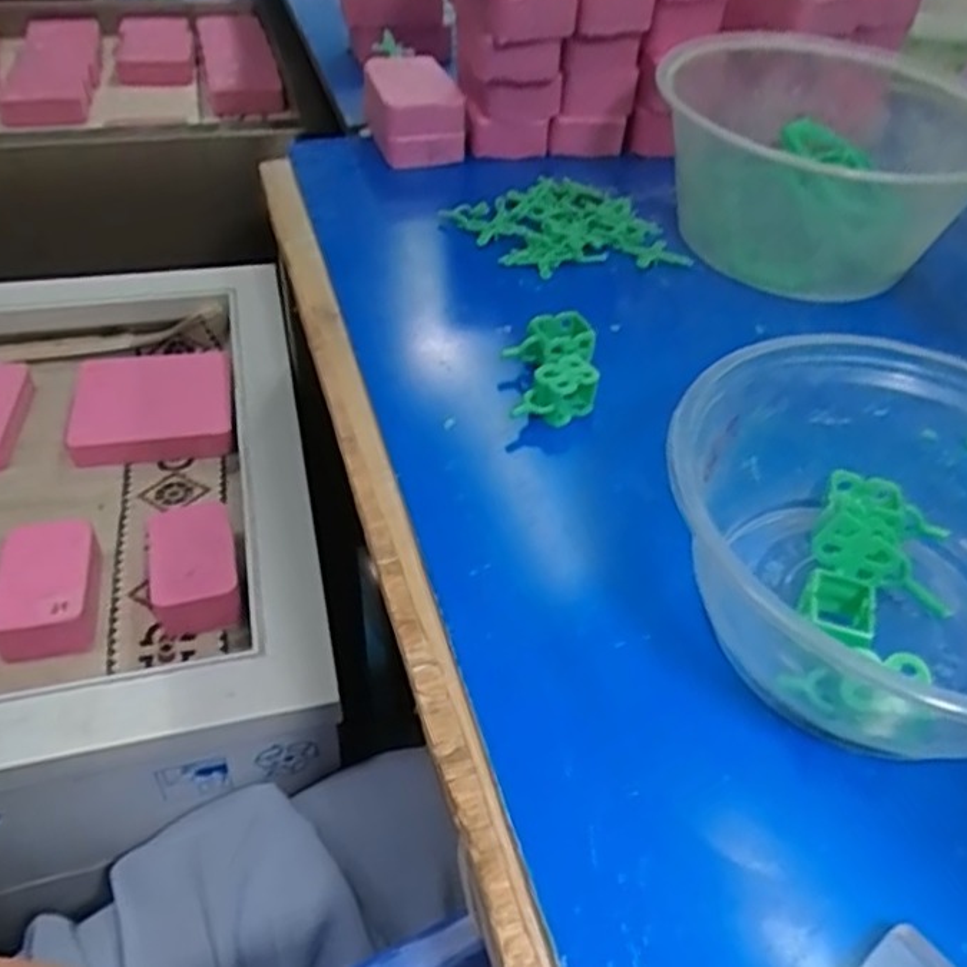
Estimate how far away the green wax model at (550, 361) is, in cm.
33.8
